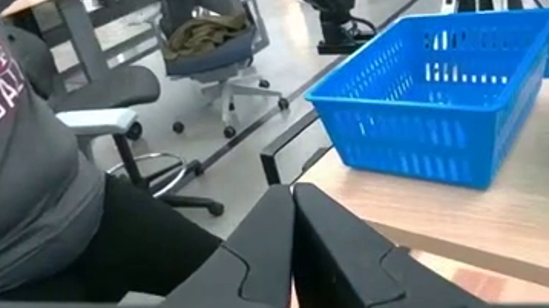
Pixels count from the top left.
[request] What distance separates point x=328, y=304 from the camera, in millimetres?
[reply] 78 mm
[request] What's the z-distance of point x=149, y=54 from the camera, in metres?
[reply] 2.76 m
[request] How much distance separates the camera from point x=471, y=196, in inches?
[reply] 12 in
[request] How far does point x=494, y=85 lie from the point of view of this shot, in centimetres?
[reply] 39 cm
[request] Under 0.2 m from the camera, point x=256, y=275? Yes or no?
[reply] Yes
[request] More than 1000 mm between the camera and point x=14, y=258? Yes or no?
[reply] No
